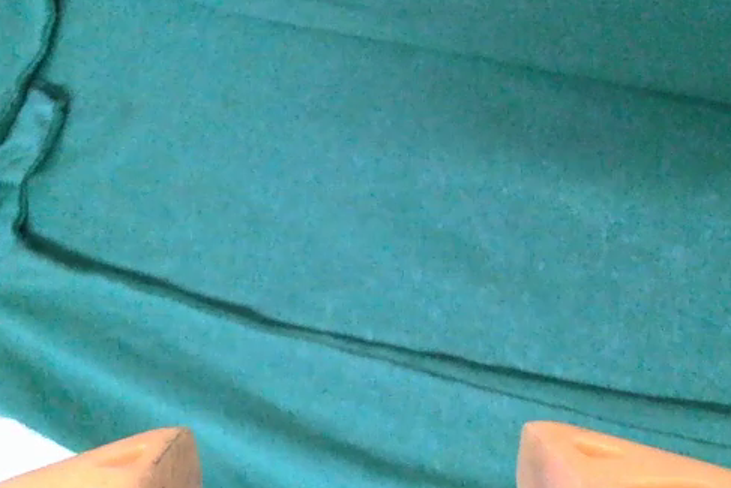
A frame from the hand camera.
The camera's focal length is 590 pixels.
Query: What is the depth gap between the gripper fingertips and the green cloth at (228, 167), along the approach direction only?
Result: That'd be 165 mm.
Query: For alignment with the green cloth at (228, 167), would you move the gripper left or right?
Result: left
